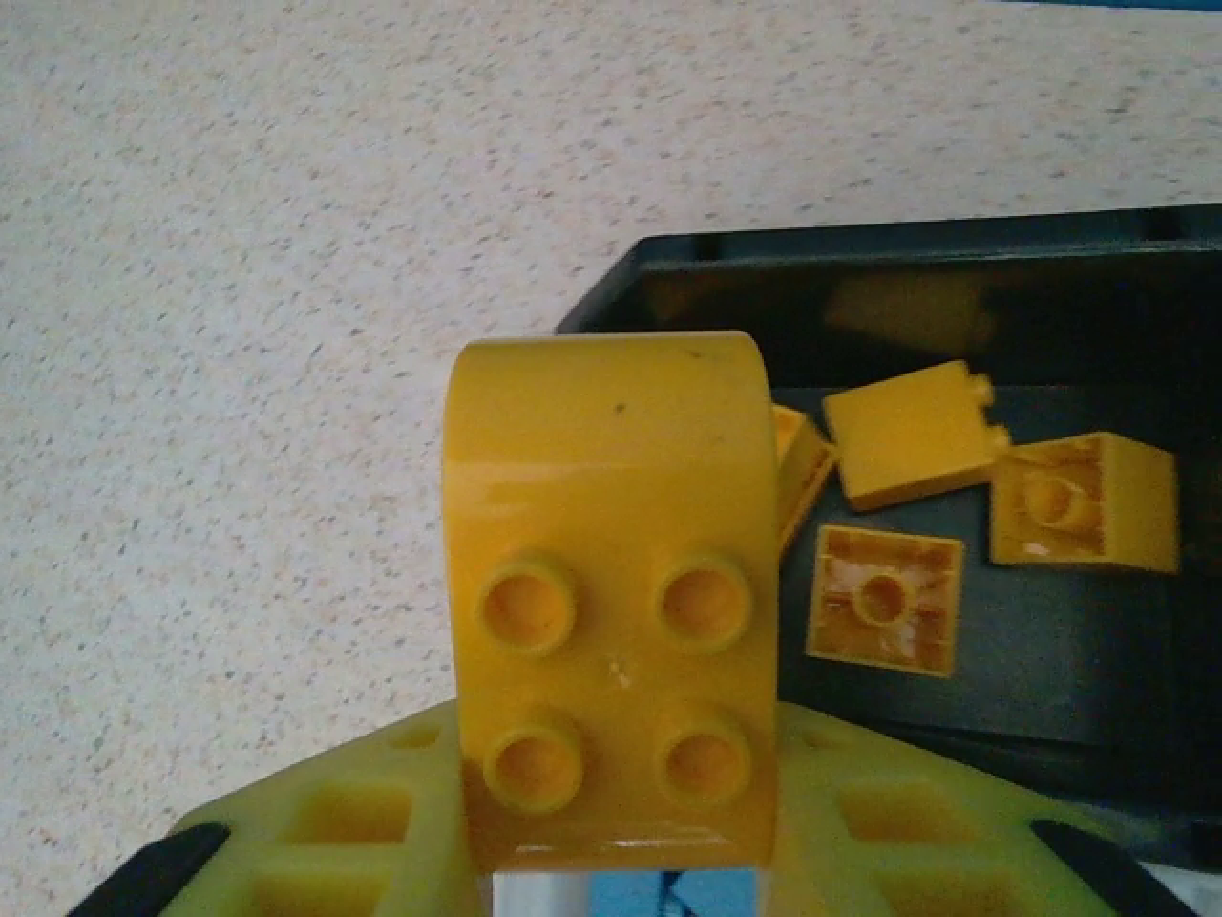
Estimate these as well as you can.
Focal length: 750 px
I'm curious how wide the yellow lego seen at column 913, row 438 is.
3.8 centimeters
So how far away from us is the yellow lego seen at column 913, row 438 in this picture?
20.1 centimeters
